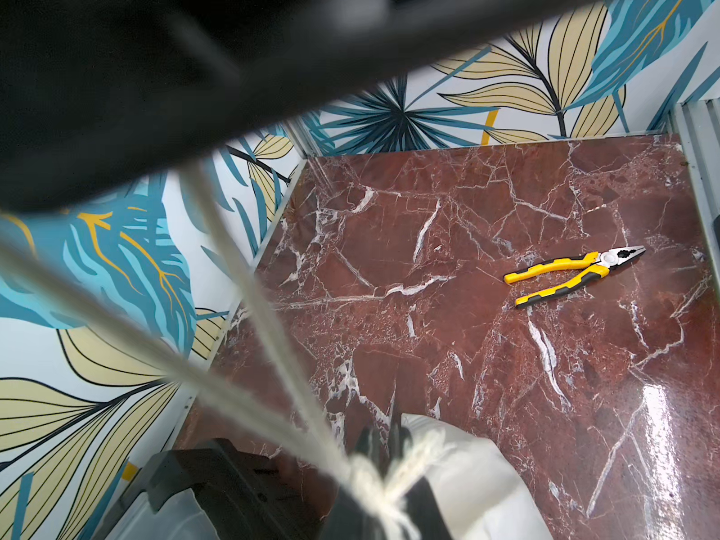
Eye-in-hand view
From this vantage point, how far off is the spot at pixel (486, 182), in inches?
about 20.8in
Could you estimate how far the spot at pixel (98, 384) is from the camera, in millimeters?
about 449mm
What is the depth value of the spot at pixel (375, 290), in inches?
about 19.9in
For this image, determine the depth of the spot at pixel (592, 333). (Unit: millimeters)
about 361mm
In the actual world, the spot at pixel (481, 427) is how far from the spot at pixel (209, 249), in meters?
about 0.531m
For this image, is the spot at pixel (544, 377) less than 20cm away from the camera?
no
